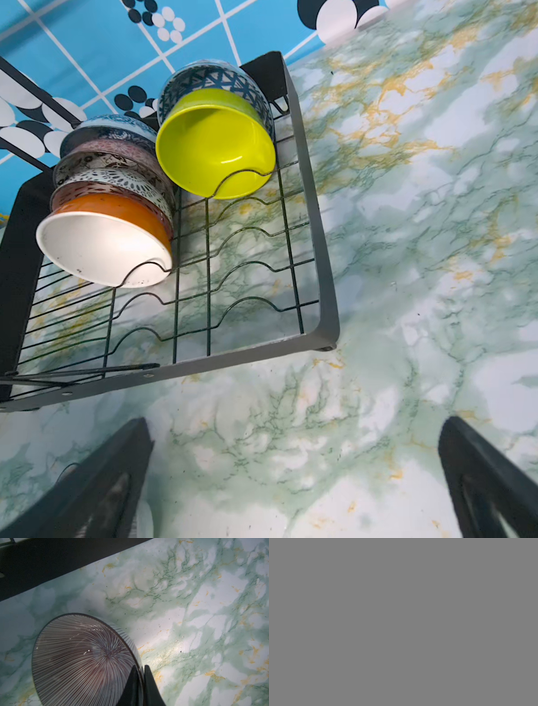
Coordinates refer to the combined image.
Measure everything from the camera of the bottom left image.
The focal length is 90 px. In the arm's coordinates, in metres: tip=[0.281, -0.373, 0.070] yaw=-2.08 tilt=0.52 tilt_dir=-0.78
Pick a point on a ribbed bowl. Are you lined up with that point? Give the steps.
Ribbed bowl: pixel (81, 654)
Going straight down, the gripper lands at: (139, 670)
Error right in the picture ≈ -0.074 m
Error up in the picture ≈ 0.003 m
Picture right, in the arm's axes = (cos(yaw), sin(yaw)) = (cos(-2.08), sin(-2.08)) = (-0.487, -0.873)
Picture up, in the arm's axes = (-sin(yaw), cos(yaw)) = (0.873, -0.487)
Move = error right · picture right + error up · picture up = -0.074 · (-0.487, -0.873) + 0.003 · (0.873, -0.487) = (0.039, 0.063) m
Goal = tip + move = (0.281, -0.373) + (0.039, 0.063) = (0.320, -0.310) m
Distance to move = √(0.039² + 0.063²) = 0.074 m
Lined up (within 0.02 m)? 0.074 ≥ 0.02, so no
